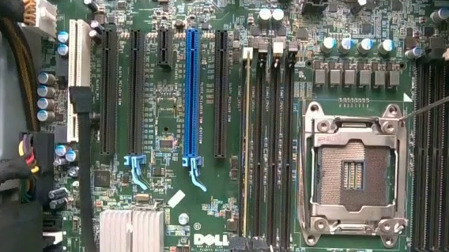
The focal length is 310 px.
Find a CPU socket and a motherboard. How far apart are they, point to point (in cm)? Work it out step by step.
CPU socket: pixel (352, 164), depth ≈ 22.2 cm
Motherboard: pixel (254, 96), depth ≈ 22.5 cm
Offset across the image ≈ 8.6 cm
Depth offset = 22.5 − 22.2 = 0.3 cm
Straight-line distance = √(offset across the image² + depth offset²) = √(8.6² + 0.3²) = 8.6 cm
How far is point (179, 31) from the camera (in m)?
0.229
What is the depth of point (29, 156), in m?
0.189
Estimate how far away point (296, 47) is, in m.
0.207
